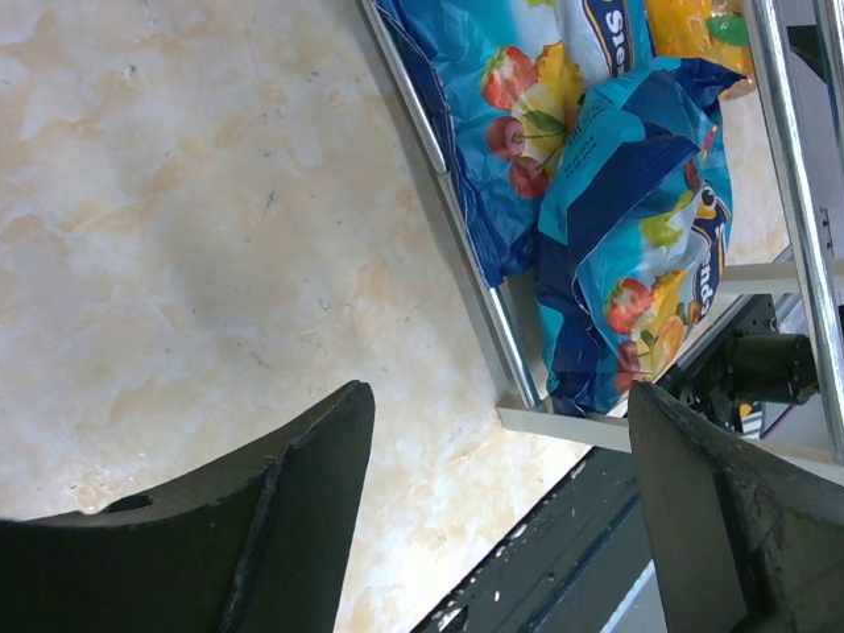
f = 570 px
Would the gripper still be short of the blue fruit-candy bag at <644, 132> after advancing 8.1 centimetres in the direction it points? Reply YES or NO.

YES.

Align with the blue fruit-candy bag at <644, 132>: left or right? Tell me briefly.

Right, judging by the image.

